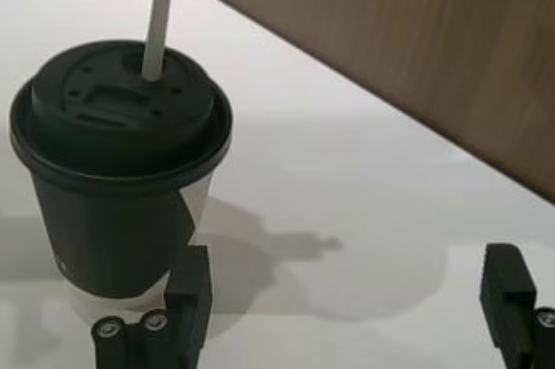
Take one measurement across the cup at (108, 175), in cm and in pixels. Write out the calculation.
Real span ≈ 8.2 cm
Edges: (39, 202), (230, 130)
Span in the image = √((230 - 39)² + (202 - 130)²) = 204 px
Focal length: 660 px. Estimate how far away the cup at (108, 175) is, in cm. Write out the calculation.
Depth = focal length × real span / span in the image = 660 × 8.2 / 204 = 26.5 cm
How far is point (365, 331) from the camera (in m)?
0.325
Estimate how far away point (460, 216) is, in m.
0.401
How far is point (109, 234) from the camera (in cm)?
26.4
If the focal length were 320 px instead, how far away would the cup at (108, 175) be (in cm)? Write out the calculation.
Depth = focal length × real span / span in the image = 320 × 8.2 / 204 = 12.9 cm
